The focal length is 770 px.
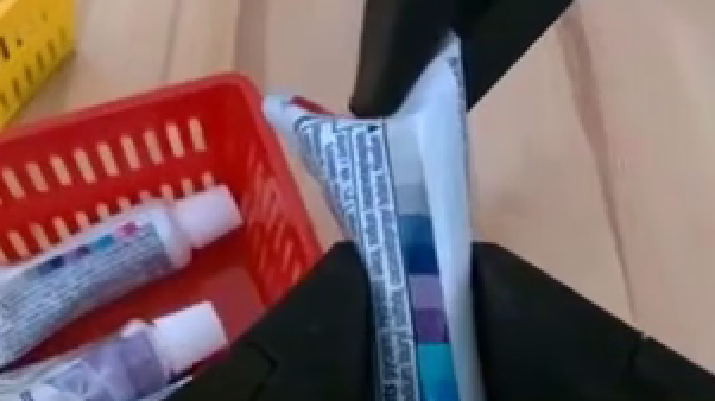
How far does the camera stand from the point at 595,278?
26.2cm

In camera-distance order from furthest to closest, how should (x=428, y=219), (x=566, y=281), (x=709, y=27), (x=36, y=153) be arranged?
(x=709, y=27) > (x=566, y=281) > (x=36, y=153) > (x=428, y=219)

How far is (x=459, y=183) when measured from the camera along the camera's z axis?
0.099 metres

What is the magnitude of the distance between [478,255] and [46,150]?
163 millimetres

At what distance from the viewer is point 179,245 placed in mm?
241

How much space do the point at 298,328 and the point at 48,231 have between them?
0.188 m

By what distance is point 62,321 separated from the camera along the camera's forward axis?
23.4 centimetres

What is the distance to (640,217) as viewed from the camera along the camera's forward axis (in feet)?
0.904

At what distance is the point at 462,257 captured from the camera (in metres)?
0.095

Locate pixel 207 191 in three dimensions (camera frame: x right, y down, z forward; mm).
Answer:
(-48, -3, 249)

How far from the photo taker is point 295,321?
81 millimetres

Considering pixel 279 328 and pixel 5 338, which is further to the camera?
pixel 5 338

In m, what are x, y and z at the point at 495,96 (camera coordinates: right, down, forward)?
(0.054, -0.041, 0.302)

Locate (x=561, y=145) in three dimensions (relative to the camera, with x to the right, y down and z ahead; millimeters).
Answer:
(77, -21, 291)

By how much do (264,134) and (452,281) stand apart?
13.6cm

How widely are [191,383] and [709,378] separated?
4.5cm

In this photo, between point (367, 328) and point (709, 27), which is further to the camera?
point (709, 27)

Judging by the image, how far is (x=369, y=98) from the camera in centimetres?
11.7

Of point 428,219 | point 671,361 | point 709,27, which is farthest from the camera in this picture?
point 709,27

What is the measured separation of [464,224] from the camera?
98 millimetres

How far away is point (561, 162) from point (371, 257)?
209 mm

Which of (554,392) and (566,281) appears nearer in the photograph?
(554,392)

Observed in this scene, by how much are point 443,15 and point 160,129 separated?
0.137 metres
